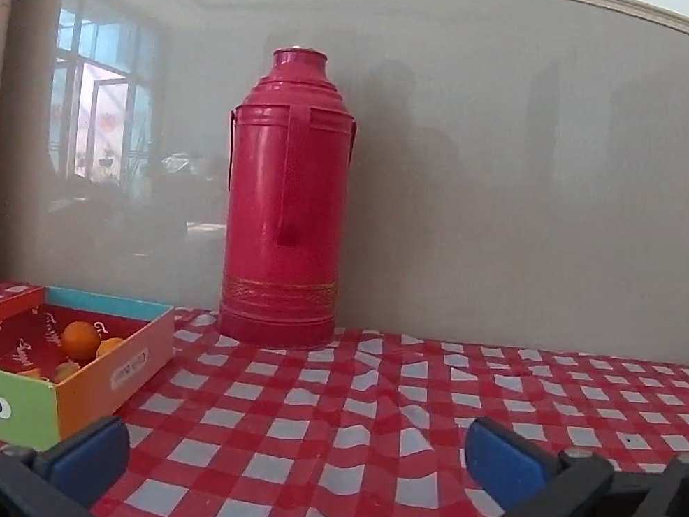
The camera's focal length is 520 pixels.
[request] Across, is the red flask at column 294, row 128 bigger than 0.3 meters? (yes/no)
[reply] No.
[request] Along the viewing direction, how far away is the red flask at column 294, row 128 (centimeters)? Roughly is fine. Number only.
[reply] 55
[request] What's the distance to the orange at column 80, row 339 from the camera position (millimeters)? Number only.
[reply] 497
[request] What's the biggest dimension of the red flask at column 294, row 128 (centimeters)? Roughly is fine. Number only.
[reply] 37
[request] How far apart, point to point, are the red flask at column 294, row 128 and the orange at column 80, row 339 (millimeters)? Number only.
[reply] 319
